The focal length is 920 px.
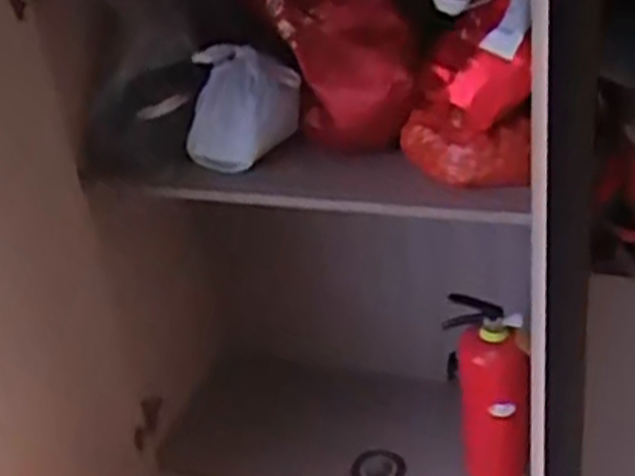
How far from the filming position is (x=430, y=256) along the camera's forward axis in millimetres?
1410

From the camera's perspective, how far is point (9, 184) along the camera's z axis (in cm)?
151.0

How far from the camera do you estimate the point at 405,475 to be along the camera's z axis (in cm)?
166.3

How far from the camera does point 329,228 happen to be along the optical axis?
4.634 ft

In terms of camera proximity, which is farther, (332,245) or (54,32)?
(332,245)

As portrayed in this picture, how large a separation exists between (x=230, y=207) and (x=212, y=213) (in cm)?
4.7

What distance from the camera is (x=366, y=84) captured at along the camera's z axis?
51.42 inches

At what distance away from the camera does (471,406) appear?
1564mm

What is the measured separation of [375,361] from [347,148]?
597mm

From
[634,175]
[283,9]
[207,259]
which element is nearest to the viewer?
[634,175]

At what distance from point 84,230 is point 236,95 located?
15.58 inches

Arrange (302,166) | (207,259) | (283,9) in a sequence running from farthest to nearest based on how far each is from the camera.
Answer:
1. (207,259)
2. (302,166)
3. (283,9)

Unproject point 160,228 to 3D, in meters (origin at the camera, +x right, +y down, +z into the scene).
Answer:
(-0.259, -0.015, 1.530)

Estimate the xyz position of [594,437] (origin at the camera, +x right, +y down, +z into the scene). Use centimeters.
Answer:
(41.5, 29.9, 138.6)

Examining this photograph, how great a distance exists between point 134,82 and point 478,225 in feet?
1.812

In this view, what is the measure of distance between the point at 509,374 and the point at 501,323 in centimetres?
9.3

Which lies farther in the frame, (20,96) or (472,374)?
(472,374)

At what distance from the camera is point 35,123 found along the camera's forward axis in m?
1.406

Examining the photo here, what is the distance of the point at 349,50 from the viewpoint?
4.168 feet

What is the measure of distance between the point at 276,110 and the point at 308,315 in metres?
0.508

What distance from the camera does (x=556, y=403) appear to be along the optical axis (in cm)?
135.9

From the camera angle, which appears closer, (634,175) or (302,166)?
(634,175)

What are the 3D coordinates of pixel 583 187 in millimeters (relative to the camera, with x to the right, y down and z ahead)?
(323, -61, 1110)
